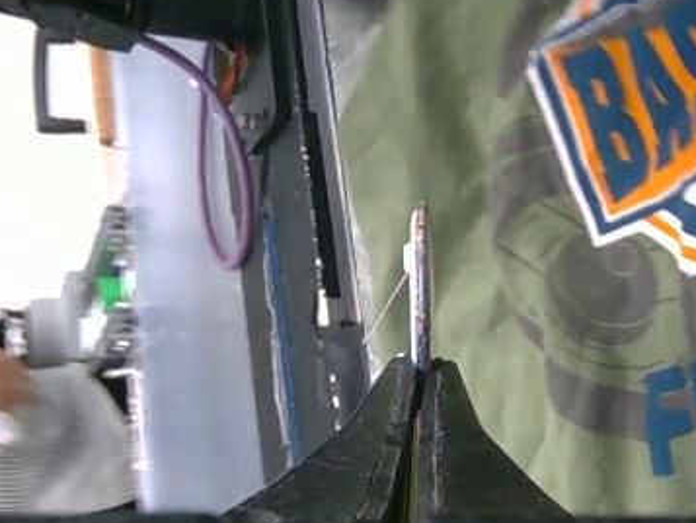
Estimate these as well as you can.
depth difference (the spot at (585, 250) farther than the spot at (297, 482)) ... 125 millimetres
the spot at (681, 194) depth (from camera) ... 186 millimetres
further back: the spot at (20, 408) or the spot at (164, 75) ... the spot at (20, 408)
